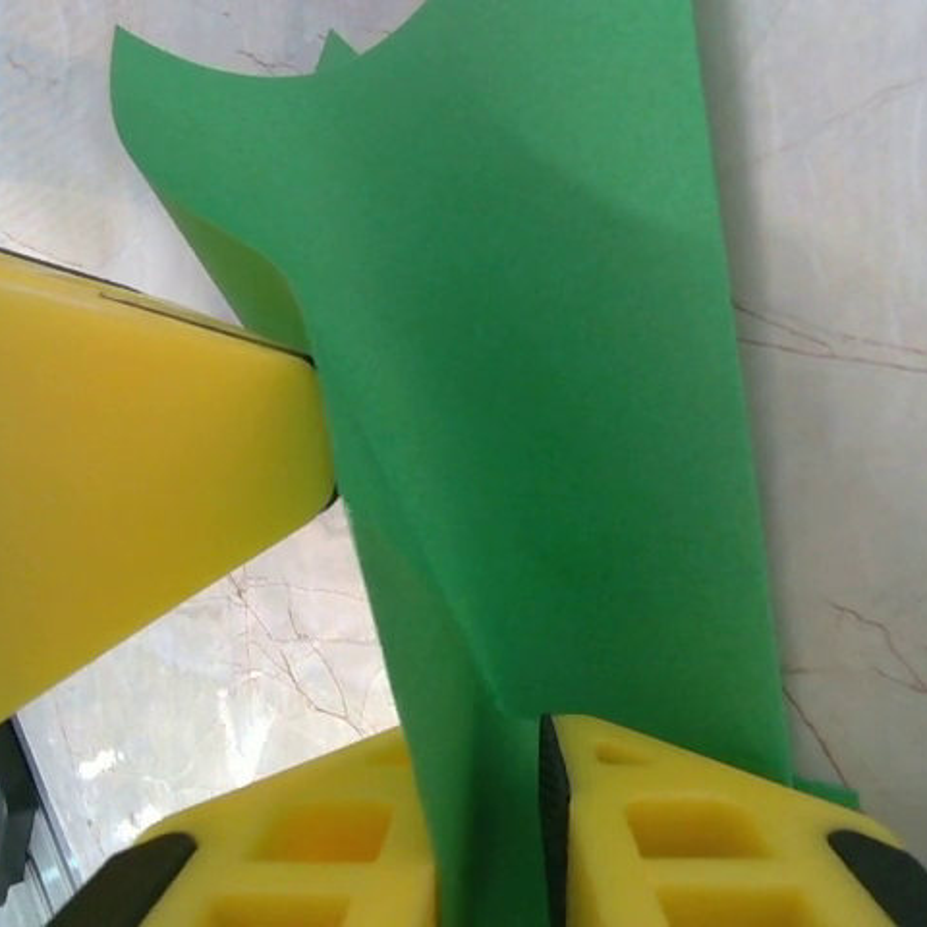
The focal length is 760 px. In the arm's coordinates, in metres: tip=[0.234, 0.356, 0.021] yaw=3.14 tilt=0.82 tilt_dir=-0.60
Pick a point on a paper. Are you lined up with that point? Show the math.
Paper: pixel (524, 348)
Going straight down, the gripper lands at: (507, 752)
Gap right in the image ~ 0.000 m
Gap up in the image ~ 0.050 m
Image right, in the arm's axes = (cos(yaw), sin(yaw)) = (cos(3.14), sin(3.14)) = (-1.000, 0.002)
Image up, in the arm's axes = (-sin(yaw), cos(yaw)) = (-0.002, -1.000)
Move = gap right * image right + gap up * image up = 0.000 * (-1.000, 0.002) + 0.050 * (-0.002, -1.000) = (0.000, -0.050) m
New position = tip + move = (0.234, 0.356) + (0.000, -0.050) = (0.234, 0.306) m
Distance to move = sqrt(0.000**2 + (-0.050)**2) = 0.050 m
Lined up (within 0.02 m)? 0.050 >= 0.02, so no
